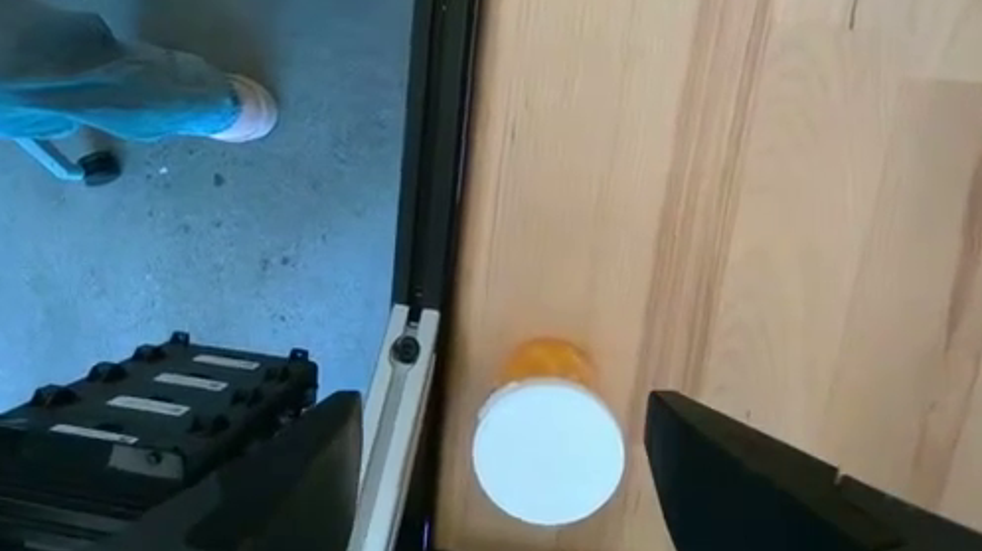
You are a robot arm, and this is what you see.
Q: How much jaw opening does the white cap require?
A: Approx. 44 millimeters
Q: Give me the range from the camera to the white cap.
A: Approx. 188 millimeters
